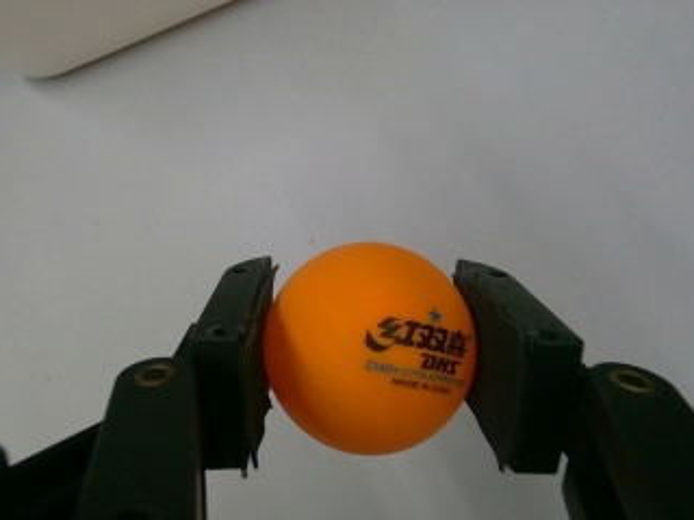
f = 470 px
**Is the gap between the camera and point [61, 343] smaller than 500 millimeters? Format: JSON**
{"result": true}

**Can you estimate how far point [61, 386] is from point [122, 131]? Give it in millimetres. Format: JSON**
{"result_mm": 130}

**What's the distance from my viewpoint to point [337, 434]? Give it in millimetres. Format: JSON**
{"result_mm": 68}

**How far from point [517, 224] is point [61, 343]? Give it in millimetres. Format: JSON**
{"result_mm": 204}

